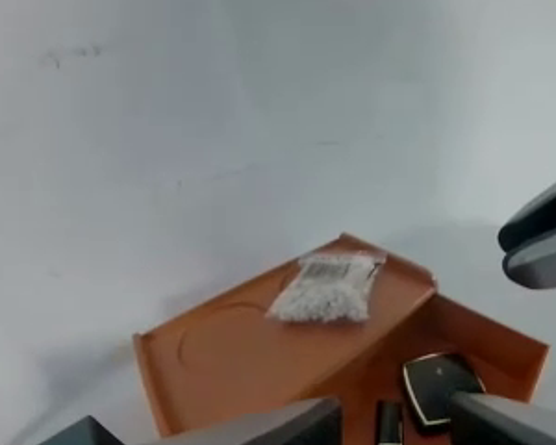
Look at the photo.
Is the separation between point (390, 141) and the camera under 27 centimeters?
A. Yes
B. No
B
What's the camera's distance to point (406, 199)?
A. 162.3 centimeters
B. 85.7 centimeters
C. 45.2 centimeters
C
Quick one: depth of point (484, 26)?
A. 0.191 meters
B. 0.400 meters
B
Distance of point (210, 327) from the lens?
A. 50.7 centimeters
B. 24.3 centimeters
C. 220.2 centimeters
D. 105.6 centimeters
B
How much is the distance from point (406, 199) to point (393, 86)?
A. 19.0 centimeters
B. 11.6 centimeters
A
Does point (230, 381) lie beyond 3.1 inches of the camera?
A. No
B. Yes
B
